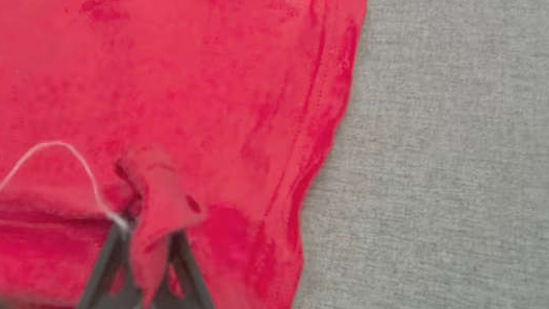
Between pixel (253, 234) and pixel (146, 102), the one lying at greater depth is pixel (146, 102).
Between pixel (252, 68) and pixel (504, 243), the one lying at greater depth is pixel (252, 68).
Between pixel (543, 6) and pixel (302, 230), the one lying at greater depth is pixel (543, 6).
In camera coordinates, pixel (14, 179) has a depth of 17.4 centimetres.
The distance of pixel (253, 234) from pixel (302, 230) is about 2.0 centimetres.
